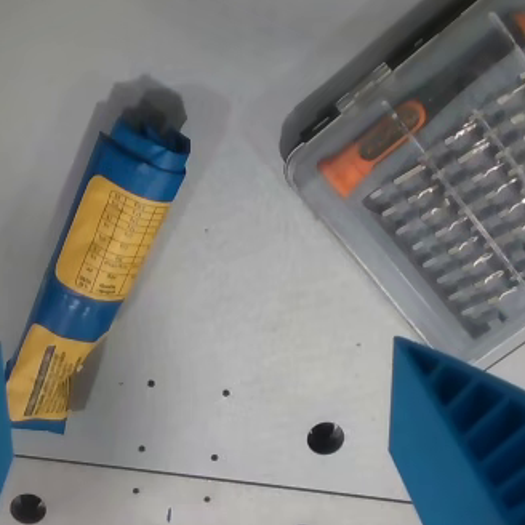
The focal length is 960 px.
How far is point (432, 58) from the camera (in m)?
0.385
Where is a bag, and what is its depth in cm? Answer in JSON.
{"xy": [98, 264], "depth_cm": 39.8}
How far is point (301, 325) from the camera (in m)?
0.450
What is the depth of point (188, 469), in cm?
48.5
